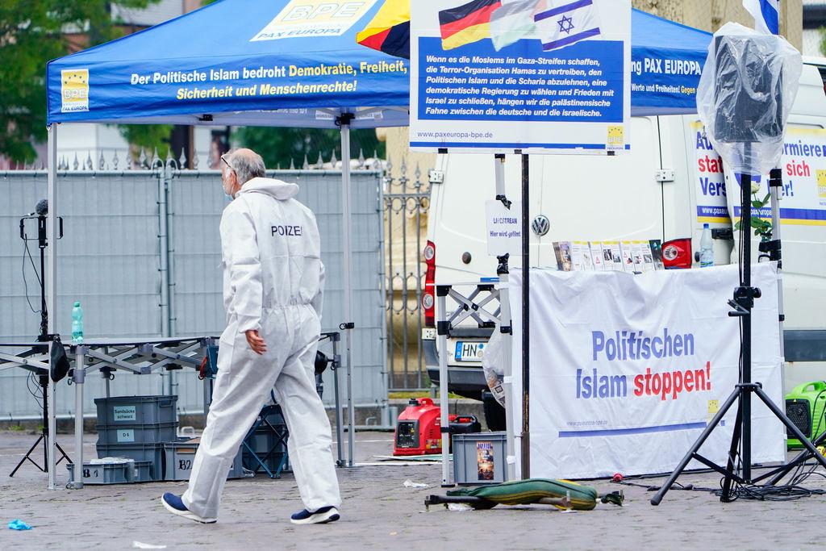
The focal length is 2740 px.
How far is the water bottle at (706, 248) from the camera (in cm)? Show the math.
Edge pixels: (707, 223), (706, 266)
Real size ≈ 29.9 cm
Size in the image = √((707 − 706)² + (266 − 223)²) = 43 px
Distance = focal length × real size ÷ size in the image = 2740 × 29.9 ÷ 43 = 1905.3 cm
